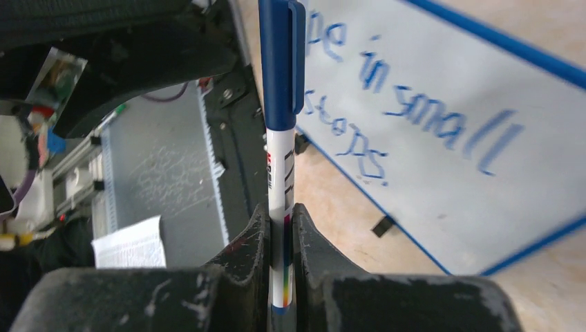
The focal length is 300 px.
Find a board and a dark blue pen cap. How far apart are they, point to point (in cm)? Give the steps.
Board: pixel (442, 115), depth ≈ 18.7 cm
Dark blue pen cap: pixel (281, 13), depth ≈ 8.0 cm
Offset in the image plane ≈ 9.8 cm
Depth offset = 18.7 − 8.0 = 10.7 cm
Total distance = √(offset in the image plane² + depth offset²) = √(9.8² + 10.7²) = 14.5 cm
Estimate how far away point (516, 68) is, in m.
0.14
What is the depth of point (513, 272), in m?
0.27
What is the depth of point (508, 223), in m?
0.19
